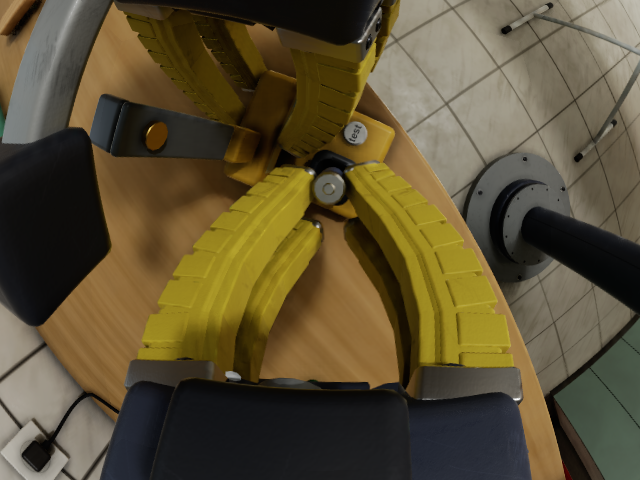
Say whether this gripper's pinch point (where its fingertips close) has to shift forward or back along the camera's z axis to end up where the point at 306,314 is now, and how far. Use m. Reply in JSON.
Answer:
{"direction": "forward", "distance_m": 0.100}

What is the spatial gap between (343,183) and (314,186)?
0.012 metres

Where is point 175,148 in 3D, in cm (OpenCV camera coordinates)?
(-5.4, -3.4, 9.7)

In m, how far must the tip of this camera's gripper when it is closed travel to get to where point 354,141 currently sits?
0.060

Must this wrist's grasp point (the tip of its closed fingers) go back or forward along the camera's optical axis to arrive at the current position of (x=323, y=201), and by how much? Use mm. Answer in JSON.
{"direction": "back", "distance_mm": 22}

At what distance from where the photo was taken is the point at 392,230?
0.094 metres

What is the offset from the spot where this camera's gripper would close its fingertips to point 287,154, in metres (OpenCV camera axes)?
(-0.028, -0.040, 0.045)

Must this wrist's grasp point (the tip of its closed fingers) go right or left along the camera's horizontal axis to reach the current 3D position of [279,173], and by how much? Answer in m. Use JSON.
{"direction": "left", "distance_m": 0.024}

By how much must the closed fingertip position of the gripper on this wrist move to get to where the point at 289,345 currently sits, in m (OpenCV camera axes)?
(-0.034, 0.114, 0.111)

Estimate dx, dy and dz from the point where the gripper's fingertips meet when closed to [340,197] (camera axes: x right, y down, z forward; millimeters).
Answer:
(3, -1, -23)

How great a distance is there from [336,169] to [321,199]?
0.035 meters

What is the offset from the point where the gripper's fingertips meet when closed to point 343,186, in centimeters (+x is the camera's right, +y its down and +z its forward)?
(0.4, -0.5, -2.4)

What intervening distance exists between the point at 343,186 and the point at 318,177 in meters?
0.011

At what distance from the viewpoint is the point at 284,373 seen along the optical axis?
268 mm

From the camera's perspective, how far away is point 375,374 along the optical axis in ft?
0.849

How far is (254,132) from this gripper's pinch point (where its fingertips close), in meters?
0.058

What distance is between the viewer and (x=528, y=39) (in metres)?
0.800

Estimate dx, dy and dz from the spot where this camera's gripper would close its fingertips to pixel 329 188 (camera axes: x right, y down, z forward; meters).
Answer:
(-0.002, -0.004, -0.025)

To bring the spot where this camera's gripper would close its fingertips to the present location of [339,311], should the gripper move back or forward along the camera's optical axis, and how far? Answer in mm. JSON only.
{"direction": "forward", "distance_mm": 97}

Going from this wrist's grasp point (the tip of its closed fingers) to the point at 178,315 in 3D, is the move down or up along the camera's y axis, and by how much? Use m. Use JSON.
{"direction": "down", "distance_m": 0.038}
